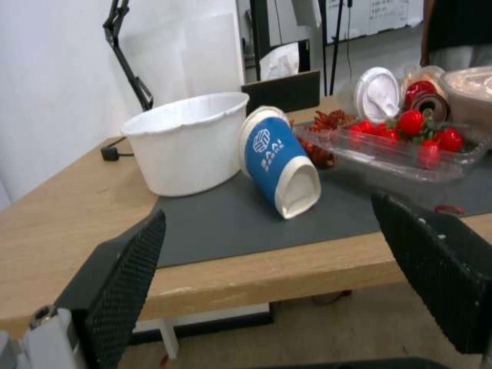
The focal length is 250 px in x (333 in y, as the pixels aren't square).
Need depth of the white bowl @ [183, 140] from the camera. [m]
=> The camera is 0.348 m from the white bowl @ [183, 140].
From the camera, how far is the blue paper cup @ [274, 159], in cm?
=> Close to 29.7 cm.
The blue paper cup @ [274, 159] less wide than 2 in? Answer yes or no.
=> No
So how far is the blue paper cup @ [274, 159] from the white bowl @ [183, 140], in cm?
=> They're about 13.3 cm apart.
